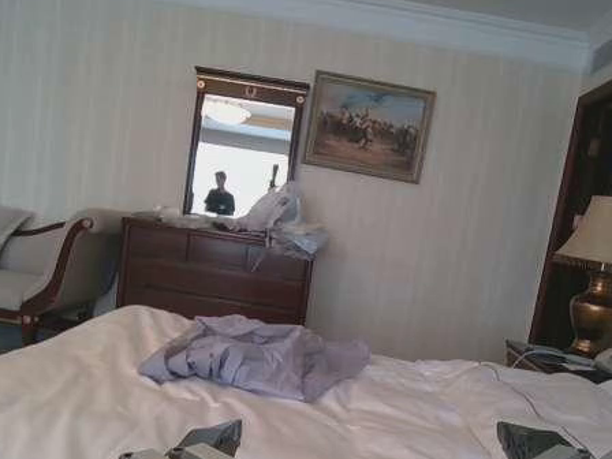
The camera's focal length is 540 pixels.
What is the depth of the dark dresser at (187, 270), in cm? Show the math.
Physical size ≈ 112.9 cm
Edges: (121, 261), (308, 287)
Size in pixels = sqrt((308 - 121)^2 + (287 - 261)^2) = 189 px
Distance = focal length * physical size / size in pixels = 540 * 112.9 / 189 = 322.6 cm
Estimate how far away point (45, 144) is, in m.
3.555
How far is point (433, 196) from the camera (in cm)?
362.6
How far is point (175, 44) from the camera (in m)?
3.470
